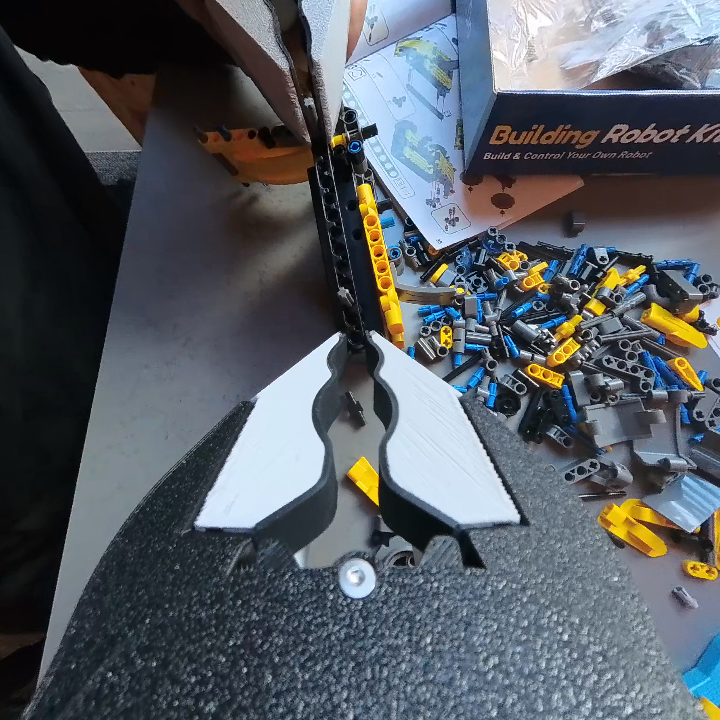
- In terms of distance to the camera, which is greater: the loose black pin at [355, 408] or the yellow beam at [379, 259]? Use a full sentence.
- Depth comparison of the loose black pin at [355, 408] and the yellow beam at [379, 259]: the farther is the loose black pin.
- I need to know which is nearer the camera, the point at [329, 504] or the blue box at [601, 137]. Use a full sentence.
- Between the point at [329, 504] and the blue box at [601, 137], the lens is nearest to the point at [329, 504].
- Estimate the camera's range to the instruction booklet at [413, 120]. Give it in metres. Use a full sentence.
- The distance between the lens and the instruction booklet at [413, 120] is 0.252 metres.
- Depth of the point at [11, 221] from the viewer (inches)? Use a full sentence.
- The depth of the point at [11, 221] is 7.4 inches.
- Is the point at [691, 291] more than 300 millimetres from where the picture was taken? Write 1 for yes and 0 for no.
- 0
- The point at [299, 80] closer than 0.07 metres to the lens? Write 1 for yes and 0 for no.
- 0
